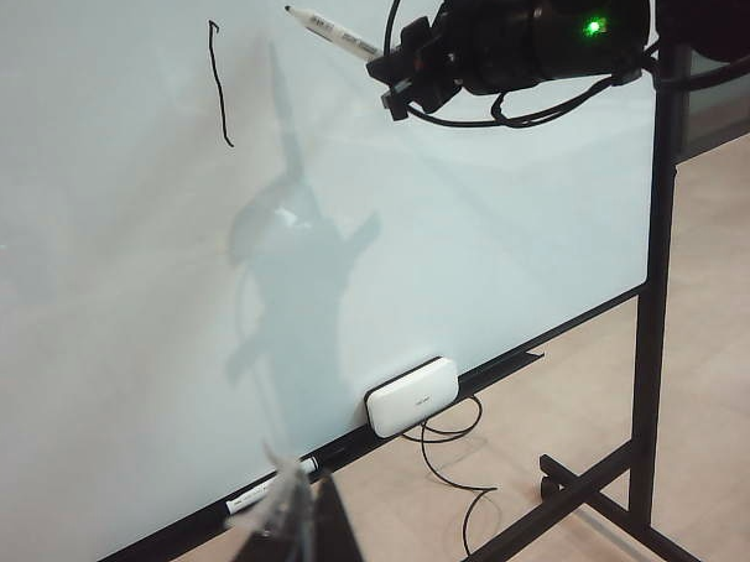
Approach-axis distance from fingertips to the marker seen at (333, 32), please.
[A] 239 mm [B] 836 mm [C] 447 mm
C
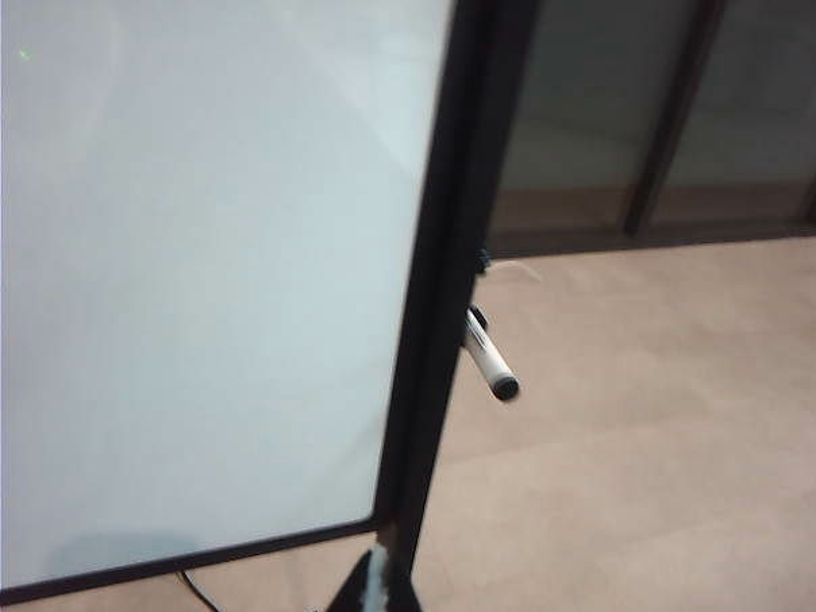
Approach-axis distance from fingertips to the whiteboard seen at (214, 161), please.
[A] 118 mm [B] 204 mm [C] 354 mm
B
